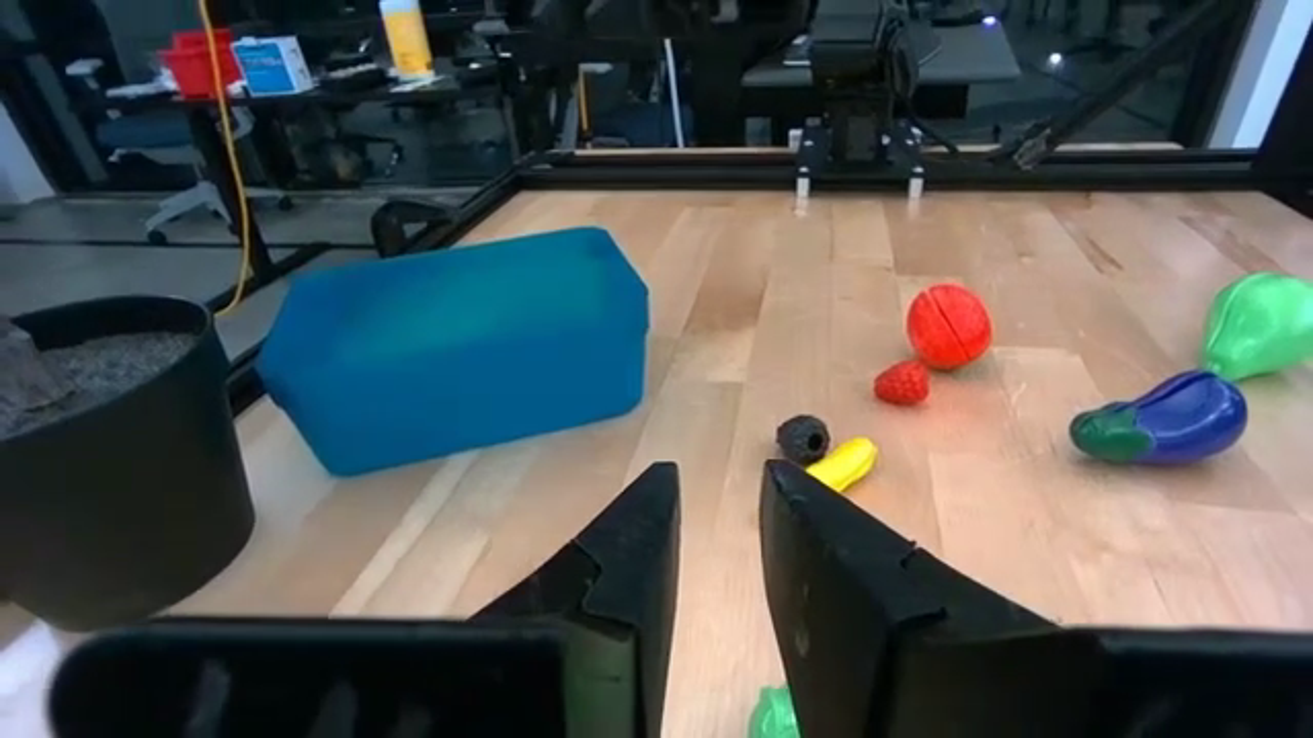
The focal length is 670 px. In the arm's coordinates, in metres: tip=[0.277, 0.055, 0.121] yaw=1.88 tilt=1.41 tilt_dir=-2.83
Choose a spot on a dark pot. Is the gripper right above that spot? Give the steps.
Dark pot: at (126, 495)
Going straight down, the gripper lands: below the image
Gap right in the image ≈ -0.206 m
Gap up in the image ≈ 0.097 m
Image right, in the arm's axes = (cos(yaw), sin(yaw)) = (cos(1.88), sin(1.88)) = (-0.304, 0.953)
Image up, in the arm's axes = (-sin(yaw), cos(yaw)) = (-0.953, -0.304)
Move = gap right × image right + gap up × image up = -0.206 × (-0.304, 0.953) + 0.097 × (-0.953, -0.304) = (-0.030, -0.226) m
Goal = tip + move = (0.277, 0.055) + (-0.030, -0.226) = (0.247, -0.171) m
Length of the move = √((-0.030)² + (-0.226)²) = 0.228 m
Lined up (within 0.02 m)? 0.228 ≥ 0.02, so no
